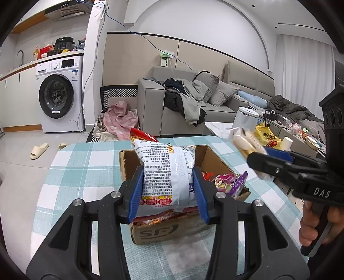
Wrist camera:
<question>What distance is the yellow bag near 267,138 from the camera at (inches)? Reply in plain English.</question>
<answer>Roughly 36.3 inches.</answer>
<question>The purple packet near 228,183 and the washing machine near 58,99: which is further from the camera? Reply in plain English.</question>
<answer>I think the washing machine.</answer>
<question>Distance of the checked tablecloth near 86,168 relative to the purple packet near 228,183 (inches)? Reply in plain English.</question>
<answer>My estimate is 17.5 inches.</answer>
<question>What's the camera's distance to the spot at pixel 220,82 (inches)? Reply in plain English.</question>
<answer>About 81.9 inches.</answer>
